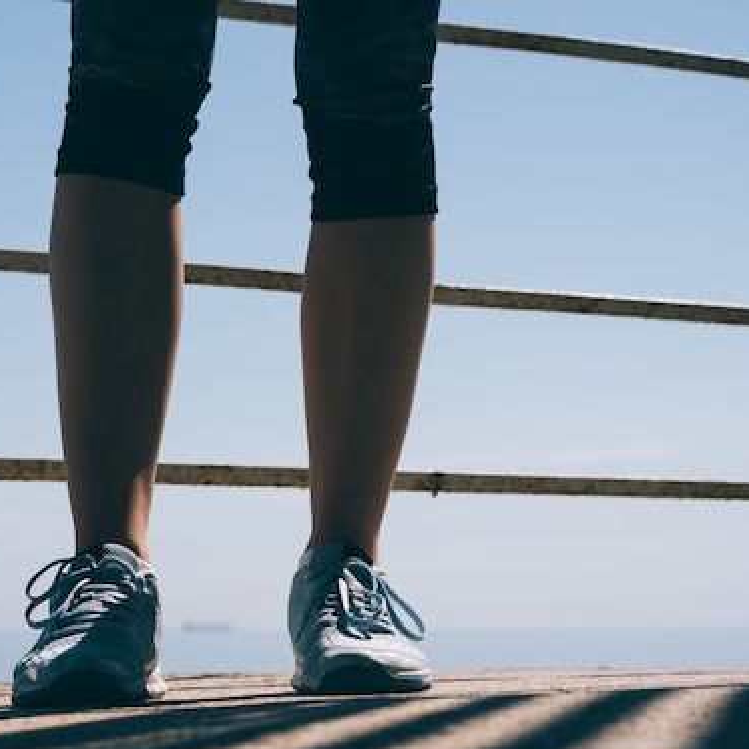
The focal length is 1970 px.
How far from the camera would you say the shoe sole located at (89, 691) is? About 135 cm.
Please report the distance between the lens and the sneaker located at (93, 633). About 138 cm.
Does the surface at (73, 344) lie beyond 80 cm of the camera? Yes.
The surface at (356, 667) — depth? About 143 cm.
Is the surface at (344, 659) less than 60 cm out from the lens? No.
